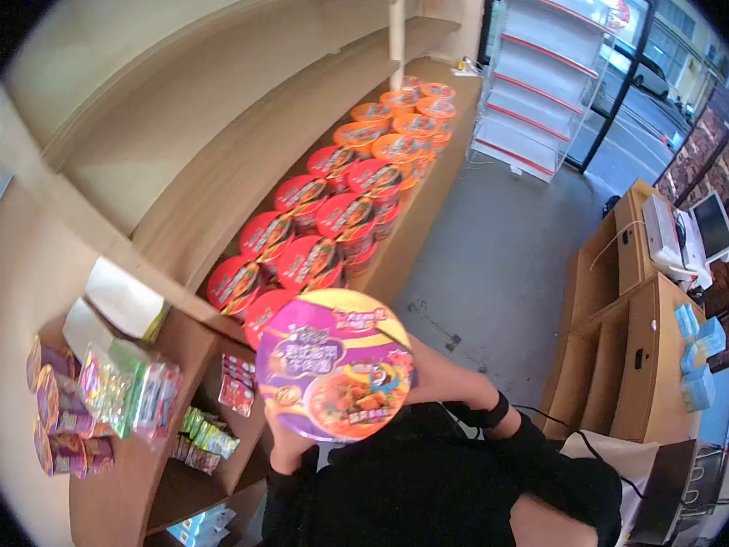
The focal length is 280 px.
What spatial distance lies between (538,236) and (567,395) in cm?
112.2

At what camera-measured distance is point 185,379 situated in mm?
427

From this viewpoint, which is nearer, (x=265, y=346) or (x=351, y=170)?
(x=265, y=346)

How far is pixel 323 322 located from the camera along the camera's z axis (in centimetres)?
24.5

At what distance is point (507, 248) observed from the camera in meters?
1.640

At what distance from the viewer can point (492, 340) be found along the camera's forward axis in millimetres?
1374

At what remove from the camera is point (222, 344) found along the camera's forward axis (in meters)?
0.482

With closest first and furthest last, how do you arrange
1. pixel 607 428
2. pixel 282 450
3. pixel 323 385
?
pixel 323 385
pixel 282 450
pixel 607 428

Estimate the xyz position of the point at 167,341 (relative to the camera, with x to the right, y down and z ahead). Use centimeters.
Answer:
(-39.9, 13.1, 44.9)

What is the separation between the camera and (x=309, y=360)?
230 millimetres

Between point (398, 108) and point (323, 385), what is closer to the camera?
point (323, 385)

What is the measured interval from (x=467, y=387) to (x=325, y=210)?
0.475 meters

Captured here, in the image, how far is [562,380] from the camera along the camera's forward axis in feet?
3.377

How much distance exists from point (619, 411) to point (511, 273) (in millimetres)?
1144

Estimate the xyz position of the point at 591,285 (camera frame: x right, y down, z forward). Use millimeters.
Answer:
(1120, 43, 1050)

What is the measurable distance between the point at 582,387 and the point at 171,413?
1422mm

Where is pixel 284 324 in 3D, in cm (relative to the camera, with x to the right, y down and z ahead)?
(-7.3, 4.5, 24.4)

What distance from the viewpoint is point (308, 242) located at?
0.595m

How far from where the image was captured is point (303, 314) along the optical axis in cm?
24.6

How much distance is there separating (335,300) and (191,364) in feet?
1.275

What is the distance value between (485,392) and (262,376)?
0.274 m

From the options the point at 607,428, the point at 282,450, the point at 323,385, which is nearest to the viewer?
the point at 323,385

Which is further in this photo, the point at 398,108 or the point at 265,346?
the point at 398,108
